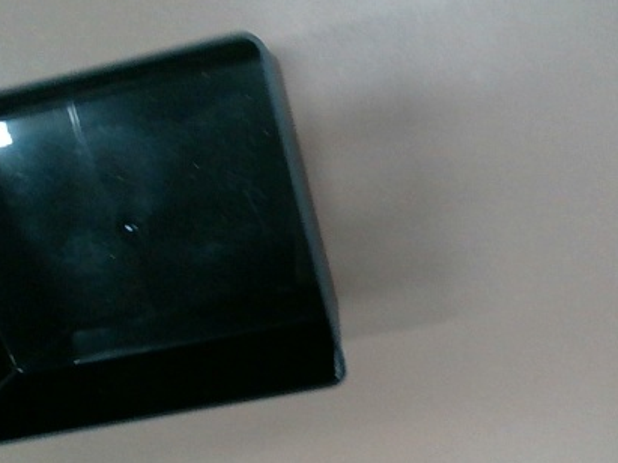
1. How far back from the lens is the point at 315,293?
Close to 0.495 meters.
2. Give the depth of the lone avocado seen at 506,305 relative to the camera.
This image doesn't seem to have a lone avocado in it.
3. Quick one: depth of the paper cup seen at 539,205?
There isn't a paper cup in this view.
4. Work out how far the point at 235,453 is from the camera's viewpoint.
Roughly 0.553 meters.
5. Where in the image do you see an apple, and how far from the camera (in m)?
I can't find the apple in this picture.
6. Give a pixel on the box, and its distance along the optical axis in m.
101,250, 0.506 meters
